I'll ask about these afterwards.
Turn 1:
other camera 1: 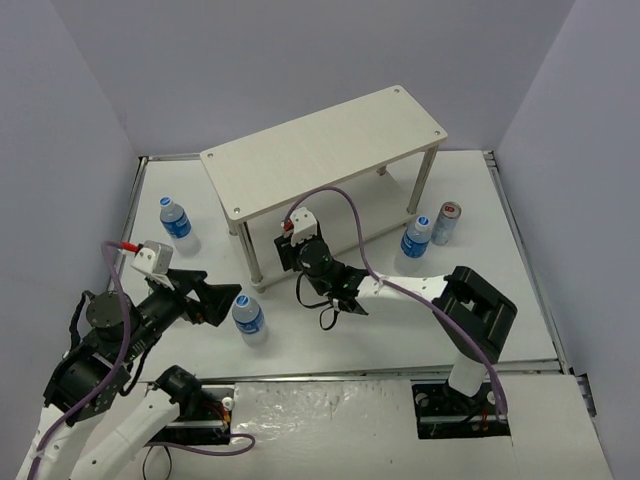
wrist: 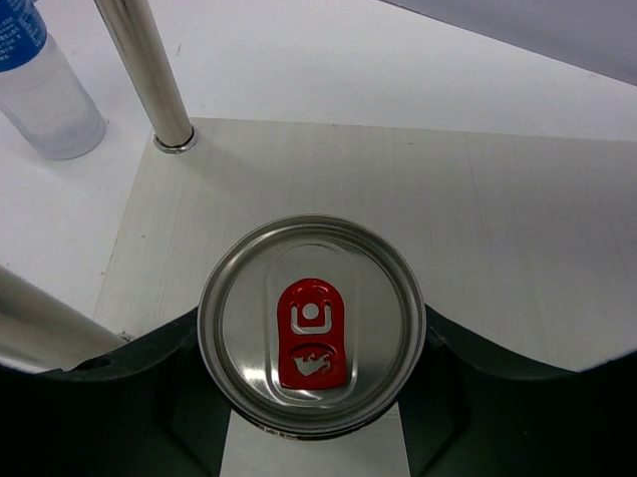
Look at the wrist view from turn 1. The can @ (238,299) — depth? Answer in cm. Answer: 9.0 cm.
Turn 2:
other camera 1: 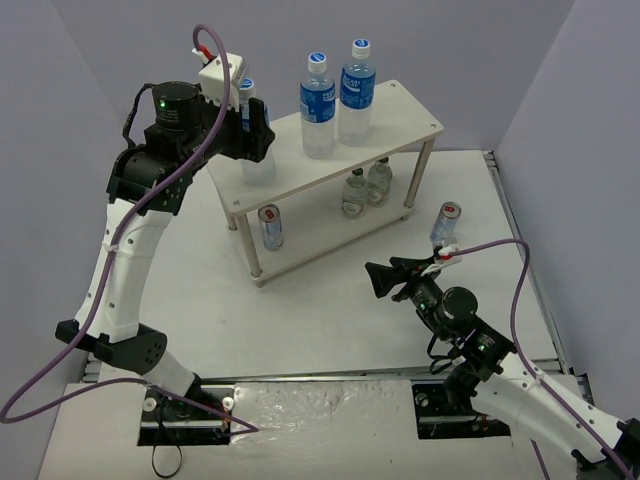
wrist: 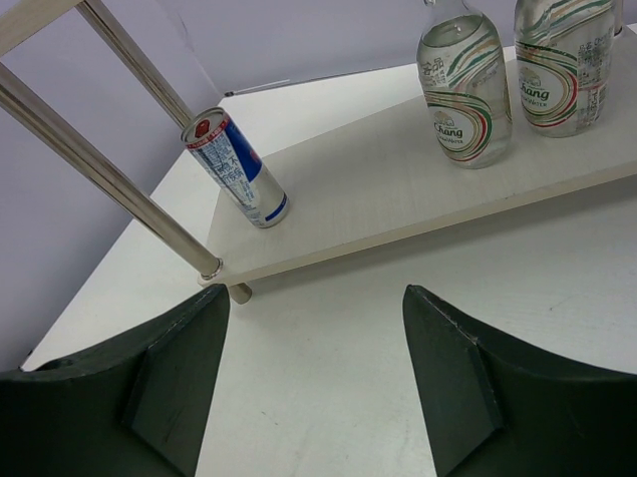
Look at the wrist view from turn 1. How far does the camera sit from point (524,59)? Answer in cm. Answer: 42.9 cm.
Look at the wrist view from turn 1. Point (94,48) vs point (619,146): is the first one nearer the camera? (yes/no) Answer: No.
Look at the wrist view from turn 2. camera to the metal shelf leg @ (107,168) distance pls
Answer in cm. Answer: 33.2 cm.
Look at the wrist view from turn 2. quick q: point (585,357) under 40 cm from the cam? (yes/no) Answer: Yes.
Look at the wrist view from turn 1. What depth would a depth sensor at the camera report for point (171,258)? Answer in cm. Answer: 23.3 cm.
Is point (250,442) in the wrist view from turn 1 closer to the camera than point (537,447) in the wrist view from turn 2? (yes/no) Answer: No.
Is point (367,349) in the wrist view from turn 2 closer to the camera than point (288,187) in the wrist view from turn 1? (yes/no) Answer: No.
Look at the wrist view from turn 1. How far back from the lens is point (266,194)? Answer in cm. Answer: 25.6 cm.
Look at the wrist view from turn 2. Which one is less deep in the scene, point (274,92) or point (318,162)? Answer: Point (318,162).
